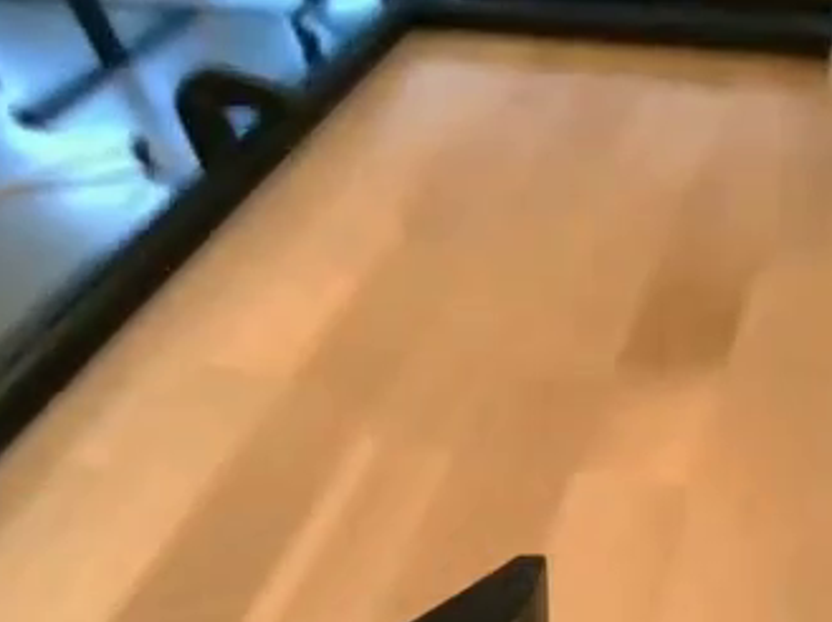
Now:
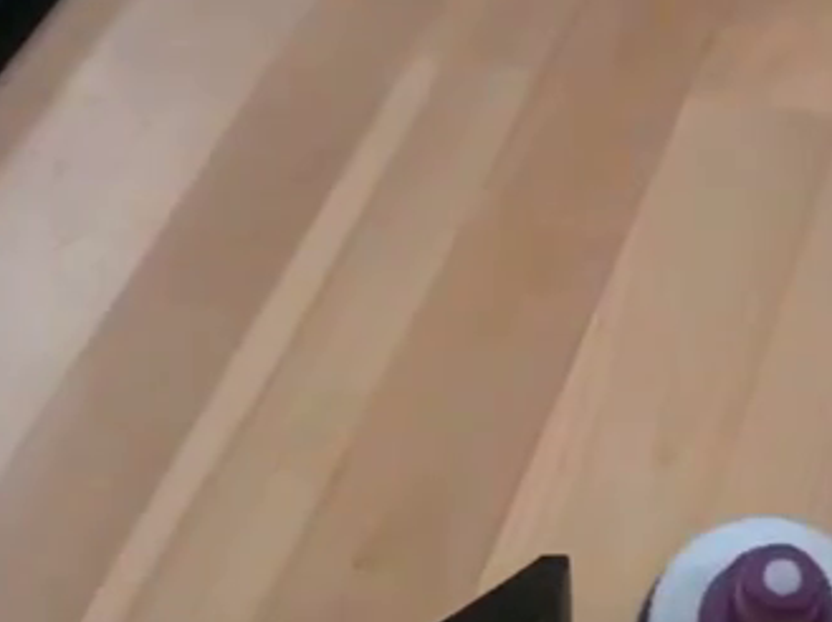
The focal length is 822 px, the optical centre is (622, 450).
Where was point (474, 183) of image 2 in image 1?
[405, 541]
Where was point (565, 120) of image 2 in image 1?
[479, 489]
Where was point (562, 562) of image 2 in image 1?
on the gripper
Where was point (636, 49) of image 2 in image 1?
[535, 433]
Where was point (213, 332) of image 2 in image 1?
out of view
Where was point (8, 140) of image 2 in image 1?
[8, 504]
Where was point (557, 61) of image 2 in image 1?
[474, 442]
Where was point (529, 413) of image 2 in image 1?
out of view
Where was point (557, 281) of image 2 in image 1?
out of view
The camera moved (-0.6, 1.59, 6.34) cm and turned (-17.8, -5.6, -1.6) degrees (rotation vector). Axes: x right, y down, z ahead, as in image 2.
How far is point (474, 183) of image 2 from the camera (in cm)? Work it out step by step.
Same point in image 1: (405, 541)
Lens distortion: small
Without the rotation = (405, 541) rotated by (17.8, 5.6, 1.6) degrees = (488, 279)
Shift in y = 279 − 183 = 96 px
Pixels from centre = 279 − 450 = -171 px
Depth = (focal length × move down − pixels from centre × move ahead) ÷ shift = (822 × 1.59 − (-171) × 6.34) ÷ 96 = (1306.98 − (-1084.14)) ÷ 96 = 2391.12 ÷ 96 = 24.9 cm
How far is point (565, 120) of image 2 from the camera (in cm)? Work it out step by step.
Same point in image 1: (479, 489)
Lens distortion: small
Without the rotation = (479, 489) rotated by (17.8, 5.6, 1.6) degrees = (560, 226)
Shift in y = 226 − 120 = 106 px
Pixels from centre = 226 − 450 = -224 px
Depth = (focal length × move down − pixels from centre × move ahead) ÷ shift = (822 × 1.59 − (-224) × 6.34) ÷ 106 = (1306.98 − (-1420.16)) ÷ 106 = 2727.14 ÷ 106 = 25.7 cm
